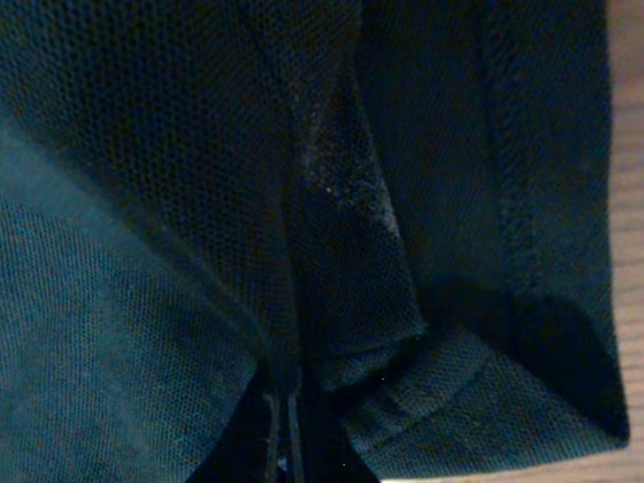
Q: Depth reading at the spot at x=546, y=365 in inches? Round it. Answer in JSON.
A: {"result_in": 4}
Q: Estimate depth: the spot at x=529, y=349. (in inches) Round it. Answer in JSON.
A: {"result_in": 4}
Q: how far is the spot at x=506, y=447 from the spot at x=356, y=291 in real life
(in inches) Round it. Answer in JSON.
A: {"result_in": 2}
Q: please estimate depth for the spot at x=452, y=183
(in inches) Round it. Answer in JSON.
A: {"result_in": 3}
